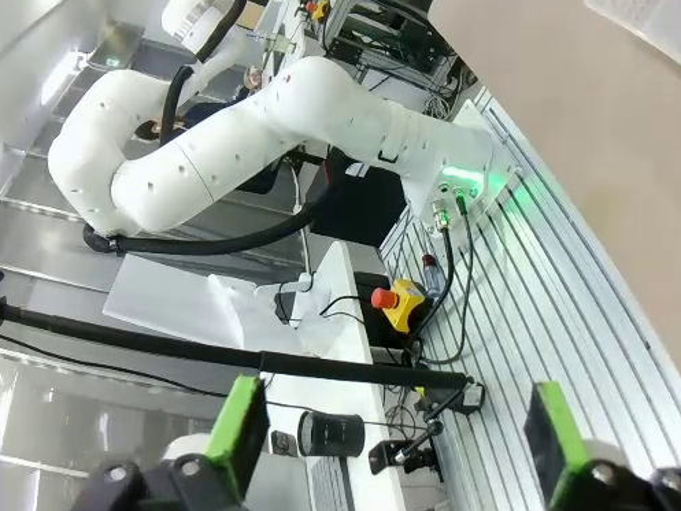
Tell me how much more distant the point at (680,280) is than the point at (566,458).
About 24.0 centimeters
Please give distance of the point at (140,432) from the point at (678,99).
About 269.7 centimeters
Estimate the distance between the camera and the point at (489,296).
About 63.3 centimeters
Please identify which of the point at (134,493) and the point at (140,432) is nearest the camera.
The point at (134,493)
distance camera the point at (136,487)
About 9.2 centimeters
